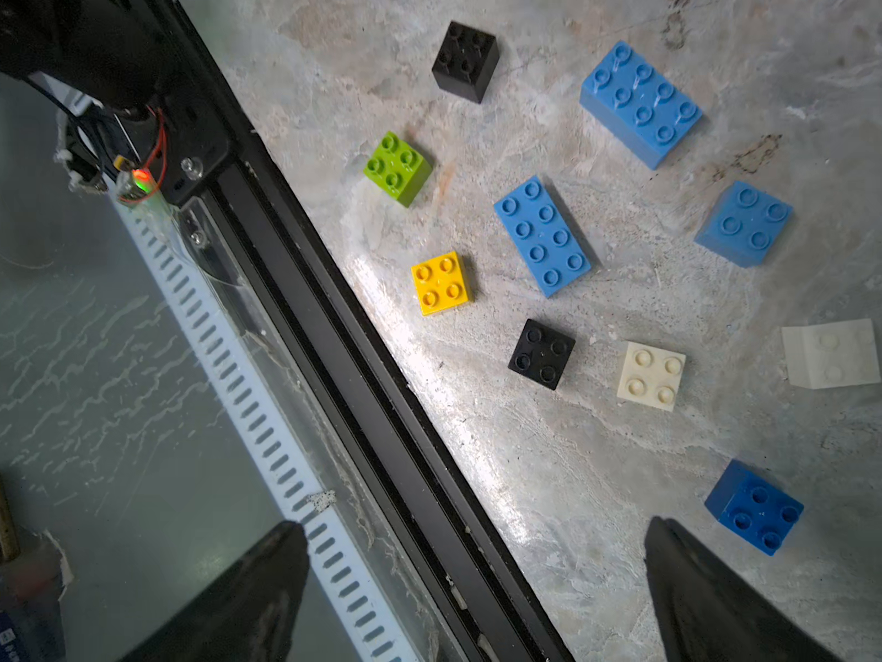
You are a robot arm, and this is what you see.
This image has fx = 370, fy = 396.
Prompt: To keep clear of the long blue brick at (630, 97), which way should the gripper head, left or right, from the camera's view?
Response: left

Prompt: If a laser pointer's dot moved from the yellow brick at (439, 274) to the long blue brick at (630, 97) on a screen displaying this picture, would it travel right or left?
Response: right

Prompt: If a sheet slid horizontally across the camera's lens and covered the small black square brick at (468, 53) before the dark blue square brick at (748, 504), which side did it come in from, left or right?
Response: left

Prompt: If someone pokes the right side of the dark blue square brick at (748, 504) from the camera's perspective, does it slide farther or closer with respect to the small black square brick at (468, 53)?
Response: closer

